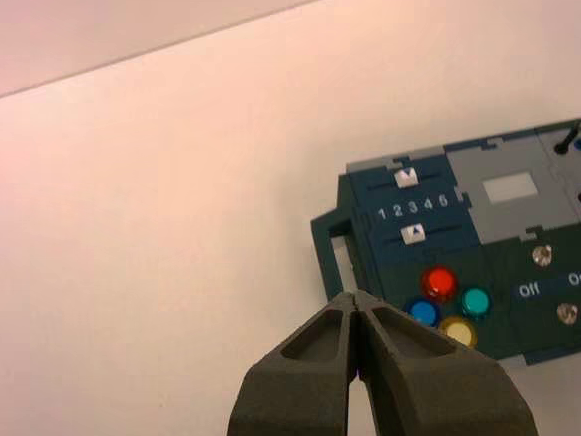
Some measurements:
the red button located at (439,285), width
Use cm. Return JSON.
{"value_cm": 3.0}
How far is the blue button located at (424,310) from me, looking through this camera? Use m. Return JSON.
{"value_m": 0.361}
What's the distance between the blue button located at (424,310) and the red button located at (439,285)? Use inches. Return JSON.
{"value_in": 1.0}
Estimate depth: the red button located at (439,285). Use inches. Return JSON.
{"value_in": 14.5}
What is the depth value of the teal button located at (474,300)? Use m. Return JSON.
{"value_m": 0.364}
